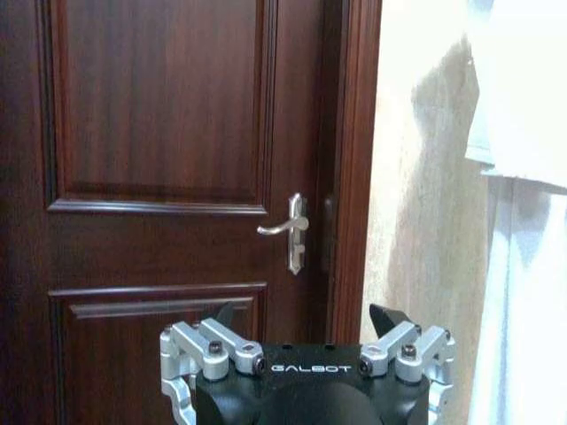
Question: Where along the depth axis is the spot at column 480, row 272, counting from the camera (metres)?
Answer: About 0.721 m.

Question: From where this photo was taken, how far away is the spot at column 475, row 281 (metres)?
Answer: About 0.717 m.

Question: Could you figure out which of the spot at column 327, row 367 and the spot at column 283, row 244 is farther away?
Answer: The spot at column 283, row 244.

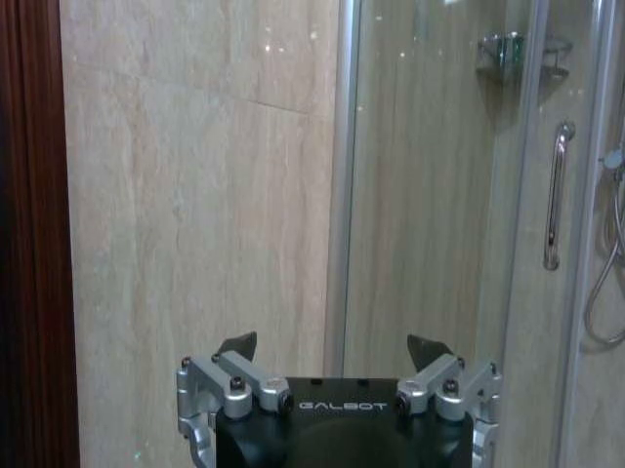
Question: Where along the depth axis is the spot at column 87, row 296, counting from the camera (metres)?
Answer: About 0.482 m.

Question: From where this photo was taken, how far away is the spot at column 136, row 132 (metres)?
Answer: About 0.498 m.

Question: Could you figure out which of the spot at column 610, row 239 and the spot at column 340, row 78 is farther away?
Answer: The spot at column 340, row 78.

